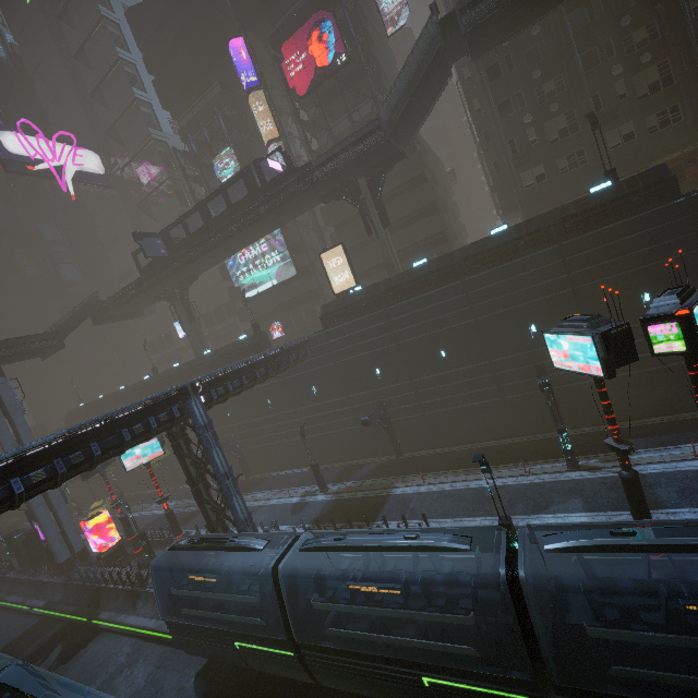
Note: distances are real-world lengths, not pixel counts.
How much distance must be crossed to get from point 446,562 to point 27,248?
88.3m

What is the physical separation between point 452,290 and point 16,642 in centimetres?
4015

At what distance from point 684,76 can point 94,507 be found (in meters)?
69.1

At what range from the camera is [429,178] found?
3591cm

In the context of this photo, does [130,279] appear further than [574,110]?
Yes

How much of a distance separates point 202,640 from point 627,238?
29777mm

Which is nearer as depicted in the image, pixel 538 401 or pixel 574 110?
pixel 538 401

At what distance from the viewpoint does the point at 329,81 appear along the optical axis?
35.8m

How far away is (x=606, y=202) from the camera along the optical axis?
20203 mm

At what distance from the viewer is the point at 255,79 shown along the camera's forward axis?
4638 centimetres

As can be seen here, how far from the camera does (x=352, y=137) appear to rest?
25484 millimetres

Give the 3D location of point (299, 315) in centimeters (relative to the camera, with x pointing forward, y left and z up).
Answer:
(4306, 612, 410)

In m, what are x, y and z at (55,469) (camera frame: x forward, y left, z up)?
(13.63, 11.48, -4.71)

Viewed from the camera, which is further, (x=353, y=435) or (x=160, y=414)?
(x=353, y=435)

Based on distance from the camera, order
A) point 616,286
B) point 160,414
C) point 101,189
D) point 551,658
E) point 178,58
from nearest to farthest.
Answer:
point 551,658 < point 160,414 < point 616,286 < point 178,58 < point 101,189

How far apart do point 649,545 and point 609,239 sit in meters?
18.2

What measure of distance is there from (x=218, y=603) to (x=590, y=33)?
141 ft

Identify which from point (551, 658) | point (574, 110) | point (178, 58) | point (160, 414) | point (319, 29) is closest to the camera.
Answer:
point (551, 658)

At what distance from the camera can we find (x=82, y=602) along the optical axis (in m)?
26.8

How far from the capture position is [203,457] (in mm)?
20875

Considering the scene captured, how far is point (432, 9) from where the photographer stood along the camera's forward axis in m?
21.5

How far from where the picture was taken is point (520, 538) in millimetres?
9984

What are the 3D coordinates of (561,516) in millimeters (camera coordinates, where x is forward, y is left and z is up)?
(16516, -10038, -7922)
